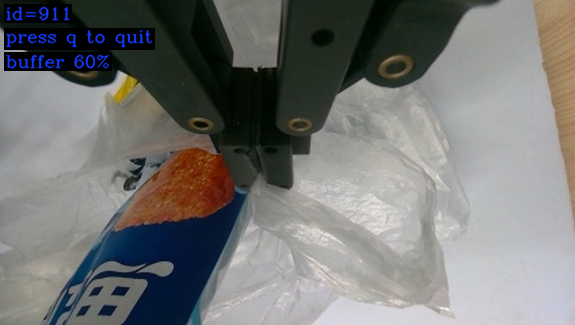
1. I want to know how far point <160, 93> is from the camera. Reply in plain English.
Depth: 6.6 cm.
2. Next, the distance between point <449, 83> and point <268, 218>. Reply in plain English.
Roughly 14.7 cm in a straight line.
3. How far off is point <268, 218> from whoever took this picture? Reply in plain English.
It's roughly 11.3 cm from the lens.
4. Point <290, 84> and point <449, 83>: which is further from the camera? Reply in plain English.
That would be point <449, 83>.
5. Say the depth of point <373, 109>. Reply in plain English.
Point <373, 109> sits about 19.1 cm away.
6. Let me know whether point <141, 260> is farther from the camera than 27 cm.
no
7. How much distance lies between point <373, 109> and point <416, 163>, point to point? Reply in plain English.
I get 4.8 cm.
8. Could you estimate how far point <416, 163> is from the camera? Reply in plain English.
I'd estimate 19.7 cm.
